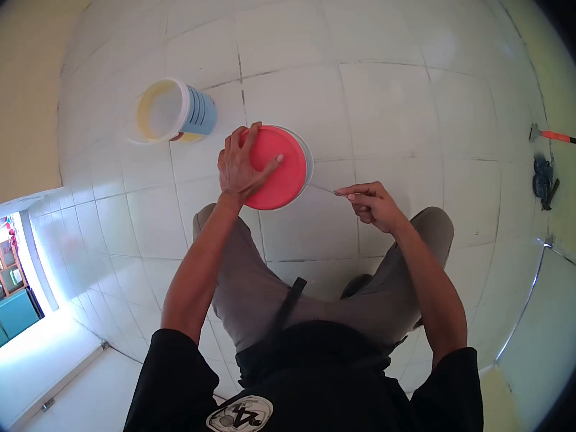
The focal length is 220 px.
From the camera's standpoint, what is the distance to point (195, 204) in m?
0.718

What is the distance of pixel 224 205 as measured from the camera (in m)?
0.424

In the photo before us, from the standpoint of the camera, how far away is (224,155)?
44.6 centimetres

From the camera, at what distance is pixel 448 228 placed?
16.52 inches

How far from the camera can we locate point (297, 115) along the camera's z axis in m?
0.606

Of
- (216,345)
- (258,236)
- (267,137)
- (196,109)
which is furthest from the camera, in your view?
(216,345)

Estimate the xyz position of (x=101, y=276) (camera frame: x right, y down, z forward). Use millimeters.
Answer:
(-1145, 380, 972)

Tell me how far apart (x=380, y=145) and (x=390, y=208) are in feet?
0.876

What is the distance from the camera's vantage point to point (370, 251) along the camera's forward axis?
668 millimetres

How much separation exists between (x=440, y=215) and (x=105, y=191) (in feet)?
4.290

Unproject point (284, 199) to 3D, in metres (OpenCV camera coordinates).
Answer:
(-0.007, -0.036, 0.464)

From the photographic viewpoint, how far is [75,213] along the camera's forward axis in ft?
2.903

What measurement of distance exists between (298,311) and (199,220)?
11.73 inches

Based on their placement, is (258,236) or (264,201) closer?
(264,201)

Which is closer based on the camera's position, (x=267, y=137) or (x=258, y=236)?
(x=267, y=137)

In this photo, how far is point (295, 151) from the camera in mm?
446

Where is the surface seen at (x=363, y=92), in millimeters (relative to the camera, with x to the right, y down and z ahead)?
(228, -359, 551)

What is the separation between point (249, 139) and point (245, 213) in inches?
13.29

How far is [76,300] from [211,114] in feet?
7.043

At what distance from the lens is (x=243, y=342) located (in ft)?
1.446

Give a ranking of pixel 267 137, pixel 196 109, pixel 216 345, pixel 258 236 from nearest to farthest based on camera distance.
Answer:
1. pixel 267 137
2. pixel 196 109
3. pixel 258 236
4. pixel 216 345

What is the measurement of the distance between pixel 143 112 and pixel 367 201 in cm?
60.8
